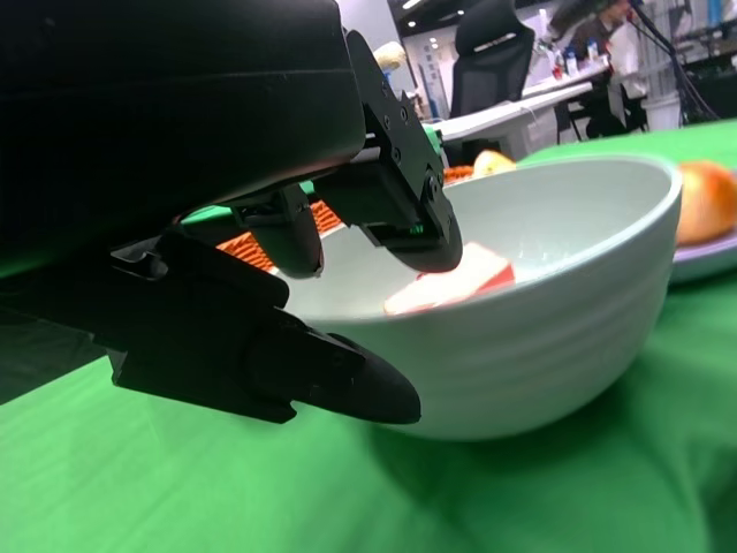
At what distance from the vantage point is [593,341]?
154 mm

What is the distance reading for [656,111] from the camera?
2.341 meters

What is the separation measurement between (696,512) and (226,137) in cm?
18.4

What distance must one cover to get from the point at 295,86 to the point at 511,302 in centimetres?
9.5

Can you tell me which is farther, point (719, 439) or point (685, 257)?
point (685, 257)

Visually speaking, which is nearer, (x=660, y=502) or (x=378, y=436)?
(x=660, y=502)

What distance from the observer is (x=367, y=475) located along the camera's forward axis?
0.708ft

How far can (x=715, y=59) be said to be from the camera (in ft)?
8.395

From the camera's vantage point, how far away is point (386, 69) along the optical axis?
3.588 feet

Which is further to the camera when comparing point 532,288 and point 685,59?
point 685,59

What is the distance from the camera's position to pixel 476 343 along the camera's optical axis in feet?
0.506

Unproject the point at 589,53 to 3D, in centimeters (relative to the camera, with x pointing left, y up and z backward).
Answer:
(-125.0, 132.1, -263.0)

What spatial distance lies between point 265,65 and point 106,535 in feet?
0.861

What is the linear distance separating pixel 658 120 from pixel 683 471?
8.993 ft

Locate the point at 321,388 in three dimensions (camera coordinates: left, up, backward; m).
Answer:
(0.013, -0.027, -0.108)

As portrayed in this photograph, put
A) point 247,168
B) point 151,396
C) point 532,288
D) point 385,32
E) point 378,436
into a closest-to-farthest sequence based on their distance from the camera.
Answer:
1. point 247,168
2. point 532,288
3. point 378,436
4. point 151,396
5. point 385,32

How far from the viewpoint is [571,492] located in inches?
6.76

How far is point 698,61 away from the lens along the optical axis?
8.373 ft

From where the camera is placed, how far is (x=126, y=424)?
34.5cm

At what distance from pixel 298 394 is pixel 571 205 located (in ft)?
0.794

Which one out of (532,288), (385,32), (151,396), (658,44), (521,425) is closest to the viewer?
(532,288)

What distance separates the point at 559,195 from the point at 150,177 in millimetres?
274

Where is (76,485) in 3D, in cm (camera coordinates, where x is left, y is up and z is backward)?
(19.4, -13.5, -28.9)
